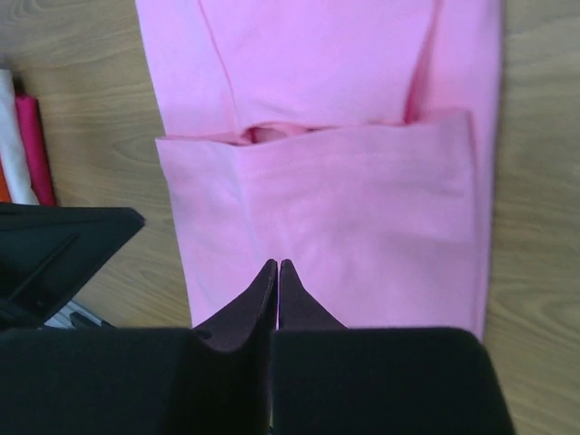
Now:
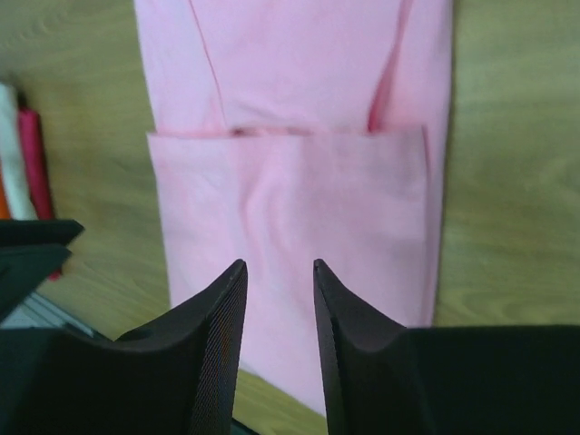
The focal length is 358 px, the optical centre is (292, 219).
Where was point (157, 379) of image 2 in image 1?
on the gripper
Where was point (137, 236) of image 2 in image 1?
[145, 232]
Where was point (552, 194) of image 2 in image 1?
out of view
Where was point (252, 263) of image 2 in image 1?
hidden
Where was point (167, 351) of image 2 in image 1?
on the gripper
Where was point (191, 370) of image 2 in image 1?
on the gripper
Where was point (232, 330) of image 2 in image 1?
on the gripper
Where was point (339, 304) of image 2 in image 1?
on the gripper
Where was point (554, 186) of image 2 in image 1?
out of view
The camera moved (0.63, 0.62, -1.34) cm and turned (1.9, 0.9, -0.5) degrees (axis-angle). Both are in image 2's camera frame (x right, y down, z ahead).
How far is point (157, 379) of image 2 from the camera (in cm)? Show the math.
Match in image 1: it moves with the camera, so can't triangulate
Depth ≈ 5.7 cm
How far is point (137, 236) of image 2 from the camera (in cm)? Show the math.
Match in image 1: (145, 232)
Lens distortion: small
Without the rotation = (145, 232) rotated by (-1.9, -0.9, 0.5) degrees = (138, 243)
Disparity in y = 243 - 236 = 7 px, too small to triangulate
Depth ≈ 37.0 cm
